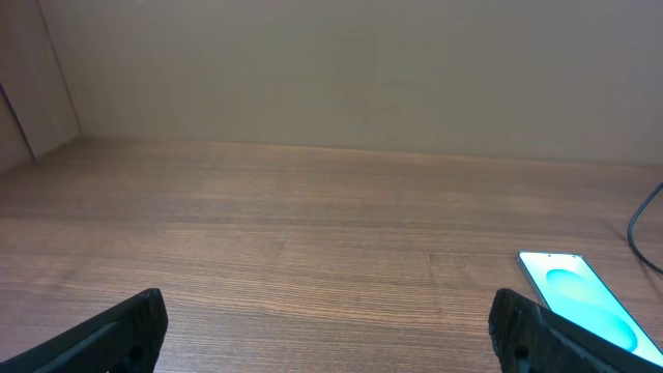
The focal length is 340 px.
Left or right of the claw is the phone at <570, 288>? right
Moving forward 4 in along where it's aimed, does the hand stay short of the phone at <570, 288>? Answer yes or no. yes
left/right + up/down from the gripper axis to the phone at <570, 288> 9.3 in to the right; 6.4 in down
